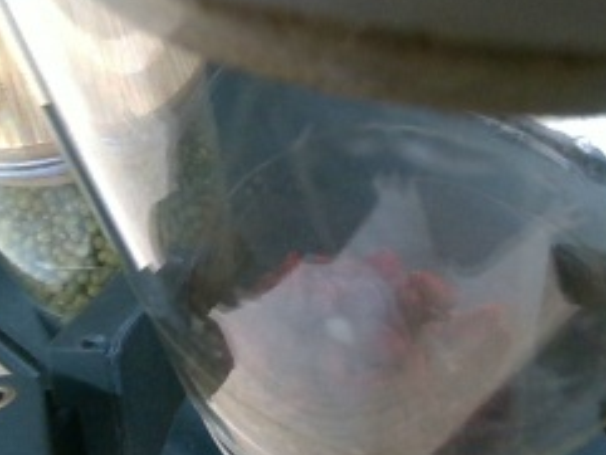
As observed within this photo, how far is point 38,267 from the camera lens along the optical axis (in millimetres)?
150

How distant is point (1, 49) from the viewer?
123 mm

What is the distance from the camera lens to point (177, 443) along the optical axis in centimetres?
15.4

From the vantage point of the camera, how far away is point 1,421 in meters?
0.061

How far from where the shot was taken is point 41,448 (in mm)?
57

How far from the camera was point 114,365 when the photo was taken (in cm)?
6.9

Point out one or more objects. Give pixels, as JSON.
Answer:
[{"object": "clear glass jar", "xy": [403, 358]}]
